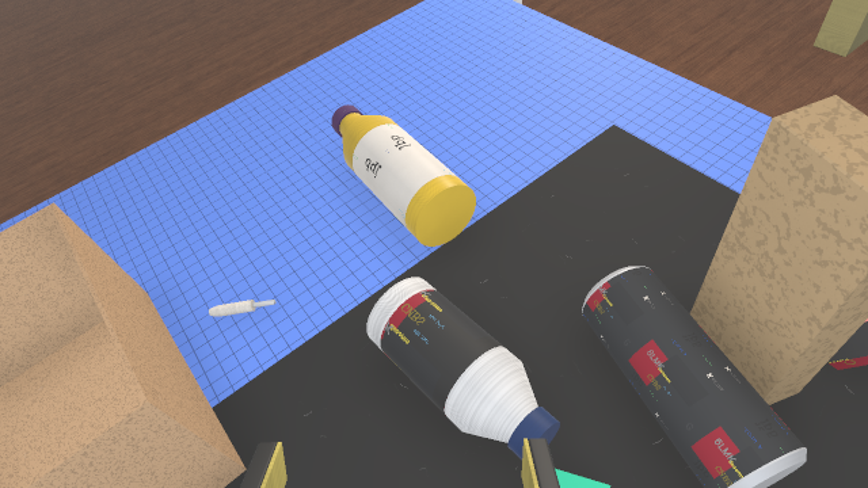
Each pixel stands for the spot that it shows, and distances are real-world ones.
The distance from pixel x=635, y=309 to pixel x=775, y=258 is 82mm.
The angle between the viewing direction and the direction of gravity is 39°.
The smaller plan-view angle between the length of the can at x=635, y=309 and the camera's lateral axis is 68°.
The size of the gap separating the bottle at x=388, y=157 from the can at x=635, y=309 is 122mm.
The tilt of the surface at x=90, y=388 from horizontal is 0°.
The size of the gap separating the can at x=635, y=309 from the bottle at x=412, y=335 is 51mm.
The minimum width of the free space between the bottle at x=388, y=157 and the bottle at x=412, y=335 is 46mm.
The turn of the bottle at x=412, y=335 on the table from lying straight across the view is 48°.
